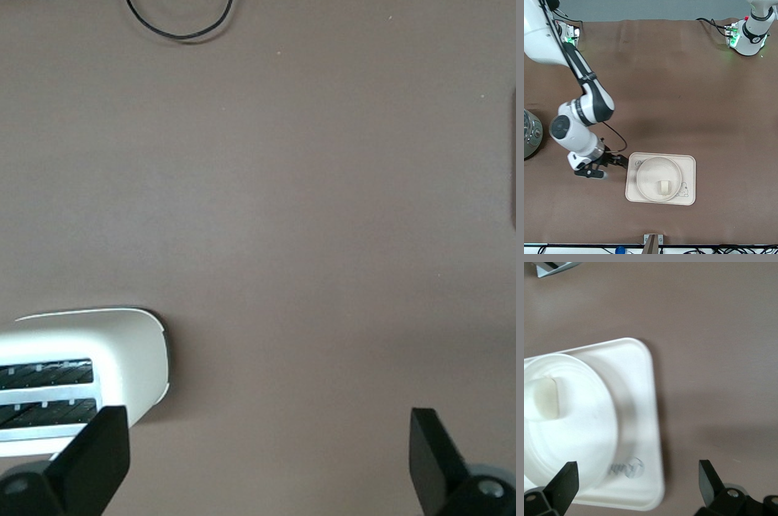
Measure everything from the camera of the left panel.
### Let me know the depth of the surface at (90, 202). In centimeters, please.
67.1 centimeters

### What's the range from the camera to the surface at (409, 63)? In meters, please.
0.619 meters

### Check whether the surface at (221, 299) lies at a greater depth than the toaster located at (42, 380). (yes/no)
Yes

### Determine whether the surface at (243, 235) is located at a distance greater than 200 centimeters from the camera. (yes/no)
No

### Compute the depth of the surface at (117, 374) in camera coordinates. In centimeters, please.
50.7 centimeters

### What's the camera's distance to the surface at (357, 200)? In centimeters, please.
63.2 centimeters

